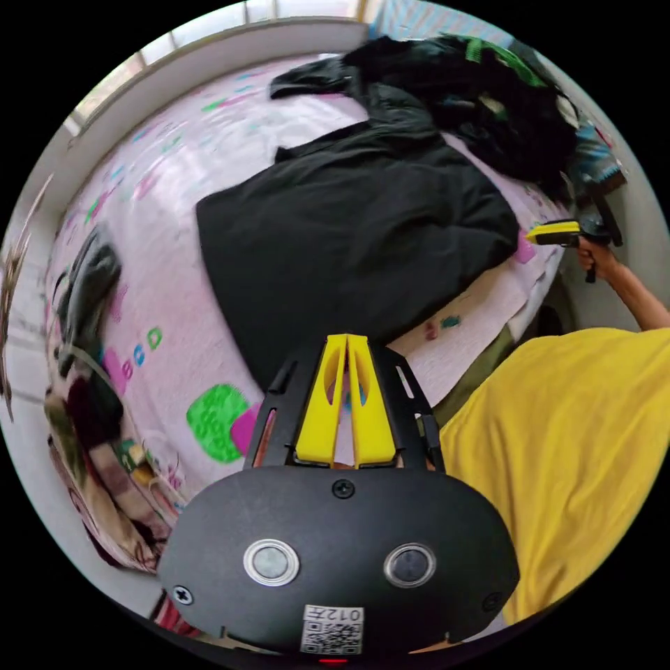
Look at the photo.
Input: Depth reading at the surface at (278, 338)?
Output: 27.2 cm
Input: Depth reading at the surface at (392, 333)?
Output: 27.7 cm
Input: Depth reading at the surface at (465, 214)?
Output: 25.2 cm
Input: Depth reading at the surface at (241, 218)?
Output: 24.2 cm
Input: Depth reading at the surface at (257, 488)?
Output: 4.4 cm
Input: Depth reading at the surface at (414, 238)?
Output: 26.9 cm
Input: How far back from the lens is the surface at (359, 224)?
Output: 26.8 cm
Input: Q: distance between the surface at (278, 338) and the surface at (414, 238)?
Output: 25.6 cm
